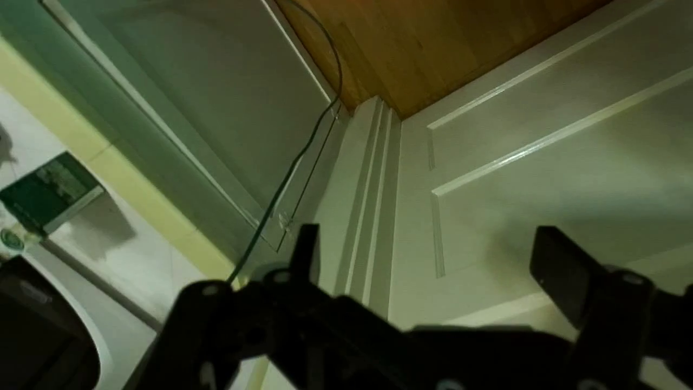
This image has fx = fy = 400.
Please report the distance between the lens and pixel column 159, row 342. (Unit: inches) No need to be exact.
about 3 inches
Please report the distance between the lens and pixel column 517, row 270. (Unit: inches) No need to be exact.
about 22 inches
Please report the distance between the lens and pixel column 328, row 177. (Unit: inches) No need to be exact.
about 41 inches
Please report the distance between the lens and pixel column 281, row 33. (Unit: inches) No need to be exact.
about 47 inches
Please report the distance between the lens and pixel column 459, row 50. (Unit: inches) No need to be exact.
about 48 inches
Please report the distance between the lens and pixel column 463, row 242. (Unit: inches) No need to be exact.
about 27 inches
